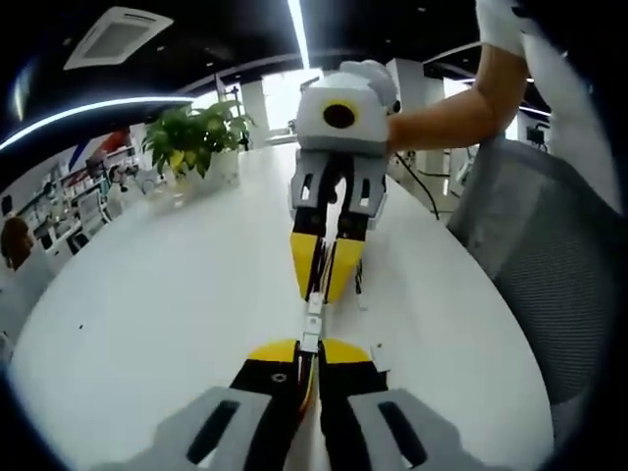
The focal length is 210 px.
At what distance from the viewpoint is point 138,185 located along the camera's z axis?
917 millimetres

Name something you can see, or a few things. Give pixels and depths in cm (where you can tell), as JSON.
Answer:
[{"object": "white round table", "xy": [147, 285], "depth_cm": 24.2}, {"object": "potted plant", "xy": [196, 137], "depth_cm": 48.3}, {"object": "small white JST connector", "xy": [310, 340], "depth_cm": 11.9}, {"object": "grey mesh chair", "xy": [530, 235]}]

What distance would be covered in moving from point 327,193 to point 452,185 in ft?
10.176

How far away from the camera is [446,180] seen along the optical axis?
2.879m

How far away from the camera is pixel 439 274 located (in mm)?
201

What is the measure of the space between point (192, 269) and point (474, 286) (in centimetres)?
36.6

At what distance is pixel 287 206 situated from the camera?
0.405 m

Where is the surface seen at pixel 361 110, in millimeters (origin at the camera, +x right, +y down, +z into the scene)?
(38, -99, 127)

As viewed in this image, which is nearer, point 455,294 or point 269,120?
point 455,294

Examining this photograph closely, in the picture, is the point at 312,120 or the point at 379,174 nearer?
the point at 312,120

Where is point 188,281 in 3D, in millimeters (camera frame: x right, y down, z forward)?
(-166, 51, 243)

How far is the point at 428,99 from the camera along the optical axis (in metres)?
3.525

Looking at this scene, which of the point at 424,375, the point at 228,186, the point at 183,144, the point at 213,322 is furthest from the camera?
the point at 228,186

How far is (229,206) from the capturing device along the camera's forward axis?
46.1cm

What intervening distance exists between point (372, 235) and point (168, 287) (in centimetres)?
29.9

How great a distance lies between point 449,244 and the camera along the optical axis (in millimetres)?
242

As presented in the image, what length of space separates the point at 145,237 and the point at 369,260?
1.665ft

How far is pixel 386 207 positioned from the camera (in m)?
0.355
